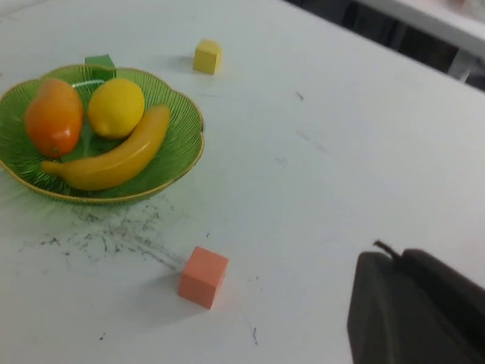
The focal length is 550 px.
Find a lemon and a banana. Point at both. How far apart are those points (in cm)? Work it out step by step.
Lemon: pixel (117, 103), depth ≈ 63.5 cm
Banana: pixel (95, 173), depth ≈ 58.9 cm
Offset across the image ≈ 8.1 cm
Depth offset = 63.5 − 58.9 = 4.6 cm
Distance = √(offset across the image² + depth offset²) = √(8.1² + 4.6²) = 9.3 cm
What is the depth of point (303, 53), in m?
0.908
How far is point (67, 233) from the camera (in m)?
0.572
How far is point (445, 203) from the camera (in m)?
0.669
